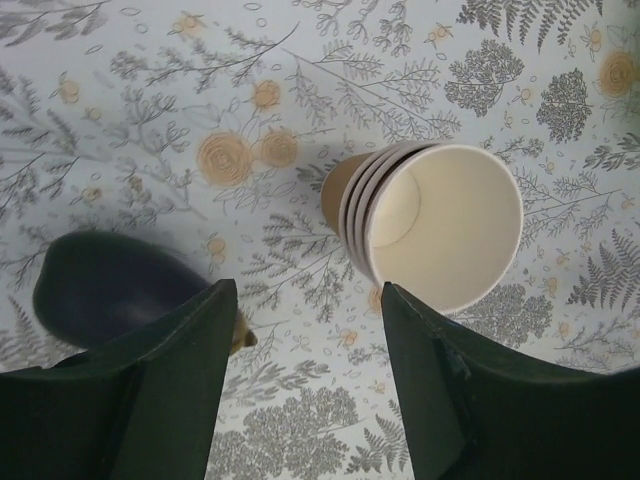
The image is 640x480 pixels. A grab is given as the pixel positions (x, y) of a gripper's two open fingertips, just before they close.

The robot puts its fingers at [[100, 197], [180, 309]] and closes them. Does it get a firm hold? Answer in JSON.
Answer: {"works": false, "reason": "slips"}

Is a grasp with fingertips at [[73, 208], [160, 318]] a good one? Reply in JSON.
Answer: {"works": true}

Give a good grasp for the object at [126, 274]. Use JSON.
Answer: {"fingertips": [[87, 210], [142, 325]]}

